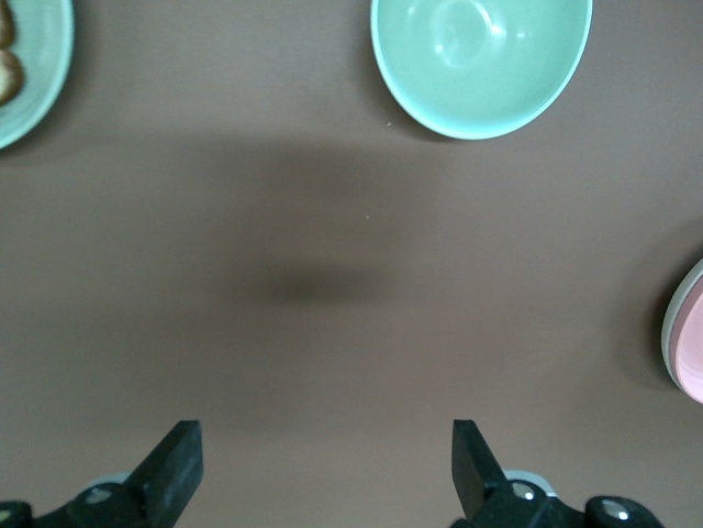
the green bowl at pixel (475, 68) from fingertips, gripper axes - right: 9.4 centimetres, up: 18.9 centimetres, forward: 14.8 centimetres
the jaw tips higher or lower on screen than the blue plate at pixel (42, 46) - lower
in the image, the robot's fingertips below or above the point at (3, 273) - below
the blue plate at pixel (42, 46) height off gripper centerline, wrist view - up: 19.3 centimetres
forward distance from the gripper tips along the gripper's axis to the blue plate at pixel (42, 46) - 12.0 centimetres
